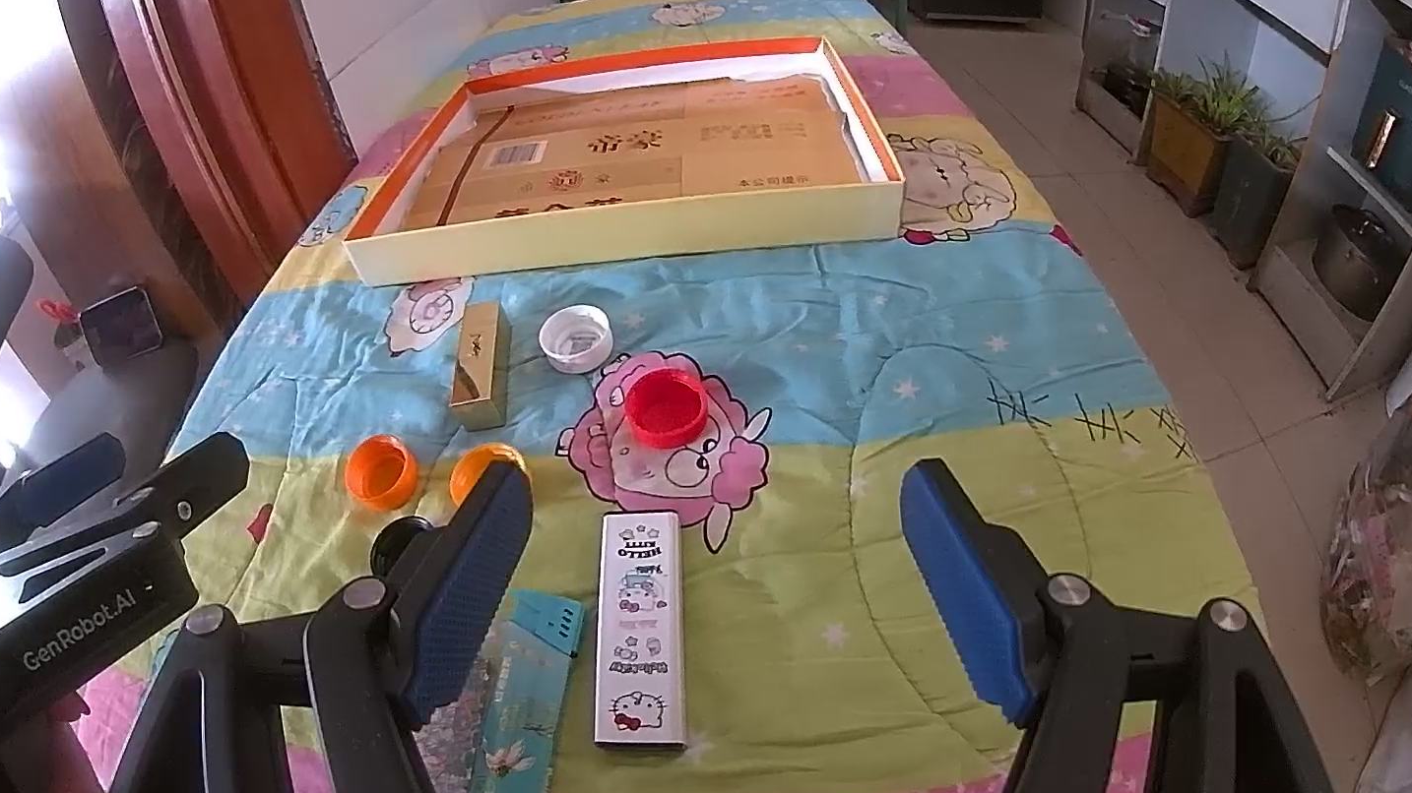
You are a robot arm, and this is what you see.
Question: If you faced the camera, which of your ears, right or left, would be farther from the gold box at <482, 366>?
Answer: Left.

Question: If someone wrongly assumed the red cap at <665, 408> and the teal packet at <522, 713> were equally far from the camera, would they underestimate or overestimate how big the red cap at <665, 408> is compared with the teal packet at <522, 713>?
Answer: Underestimate.

